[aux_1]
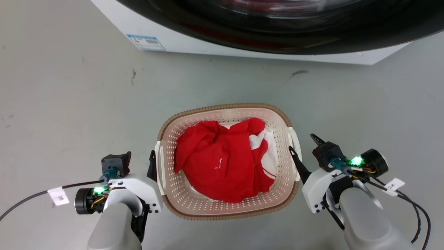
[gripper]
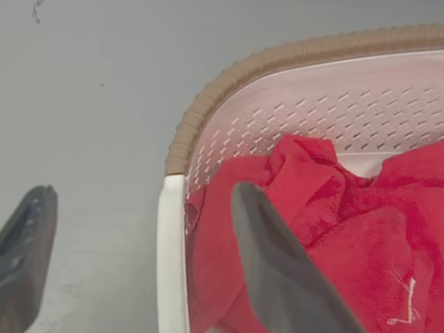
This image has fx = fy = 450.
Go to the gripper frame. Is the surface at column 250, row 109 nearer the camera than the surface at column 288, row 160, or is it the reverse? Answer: the surface at column 250, row 109
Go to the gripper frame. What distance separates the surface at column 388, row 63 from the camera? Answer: approx. 25.7 cm
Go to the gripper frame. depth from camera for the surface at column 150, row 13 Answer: approx. 40.7 cm
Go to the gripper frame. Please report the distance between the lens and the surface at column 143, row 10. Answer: approx. 40.7 cm
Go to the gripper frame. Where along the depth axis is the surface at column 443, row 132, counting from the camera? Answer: approx. 34.5 cm
